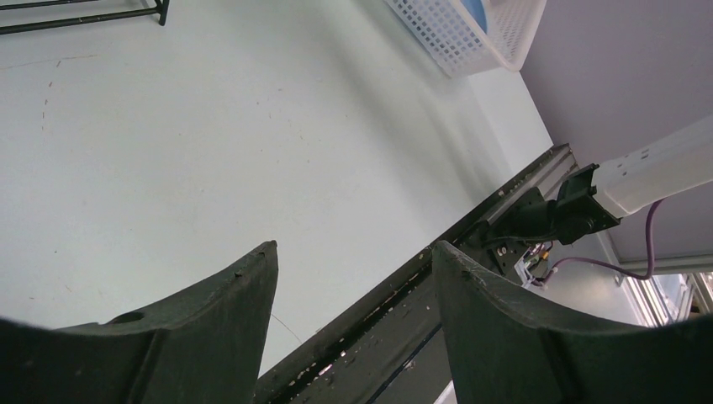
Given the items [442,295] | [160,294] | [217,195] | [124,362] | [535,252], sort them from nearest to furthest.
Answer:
[124,362] → [442,295] → [160,294] → [217,195] → [535,252]

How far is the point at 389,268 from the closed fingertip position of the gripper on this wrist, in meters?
0.29

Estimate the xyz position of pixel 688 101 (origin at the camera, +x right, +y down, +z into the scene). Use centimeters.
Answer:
(57.0, -17.5, 62.0)

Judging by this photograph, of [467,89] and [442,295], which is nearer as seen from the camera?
[442,295]

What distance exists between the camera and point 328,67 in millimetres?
447

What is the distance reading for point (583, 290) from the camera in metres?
0.67

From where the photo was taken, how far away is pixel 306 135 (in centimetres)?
40.5

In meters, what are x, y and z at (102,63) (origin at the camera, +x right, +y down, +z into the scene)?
(-0.218, -0.118, 0.305)

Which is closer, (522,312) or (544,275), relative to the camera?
(522,312)

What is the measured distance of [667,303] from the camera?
88.5 centimetres

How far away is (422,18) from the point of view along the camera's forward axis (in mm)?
520

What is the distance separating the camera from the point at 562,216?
488 mm

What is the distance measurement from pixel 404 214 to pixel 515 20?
16.65 inches

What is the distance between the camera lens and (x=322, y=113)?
425mm

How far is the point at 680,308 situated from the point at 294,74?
3.678 ft

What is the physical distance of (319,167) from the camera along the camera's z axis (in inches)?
15.92

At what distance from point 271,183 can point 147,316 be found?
29.8 cm

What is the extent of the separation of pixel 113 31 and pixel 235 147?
0.14m

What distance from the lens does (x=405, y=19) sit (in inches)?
21.34

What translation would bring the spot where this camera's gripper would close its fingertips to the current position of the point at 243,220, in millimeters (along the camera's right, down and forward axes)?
(-108, -3, 193)

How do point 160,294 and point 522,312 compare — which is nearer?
point 522,312

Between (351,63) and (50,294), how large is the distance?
389 mm

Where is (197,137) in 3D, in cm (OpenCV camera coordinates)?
(-15.1, -6.1, 33.6)

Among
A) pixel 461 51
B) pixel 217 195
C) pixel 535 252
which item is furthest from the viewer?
pixel 535 252

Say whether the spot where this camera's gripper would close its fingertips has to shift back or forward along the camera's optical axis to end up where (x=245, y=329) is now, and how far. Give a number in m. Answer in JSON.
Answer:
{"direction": "back", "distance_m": 0.043}

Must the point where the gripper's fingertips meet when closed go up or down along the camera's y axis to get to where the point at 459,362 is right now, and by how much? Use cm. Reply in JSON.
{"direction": "down", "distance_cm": 2.9}

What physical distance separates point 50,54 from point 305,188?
238 mm
